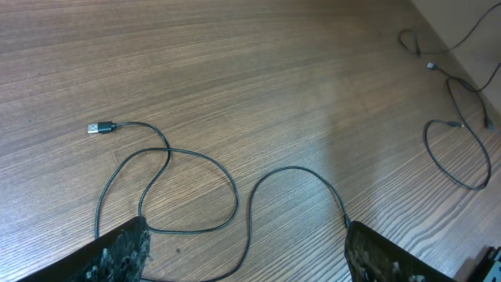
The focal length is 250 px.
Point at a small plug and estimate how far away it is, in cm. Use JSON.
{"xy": [102, 128], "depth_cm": 33.4}
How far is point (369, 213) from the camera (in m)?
0.442
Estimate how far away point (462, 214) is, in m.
0.522
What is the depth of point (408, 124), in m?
0.570
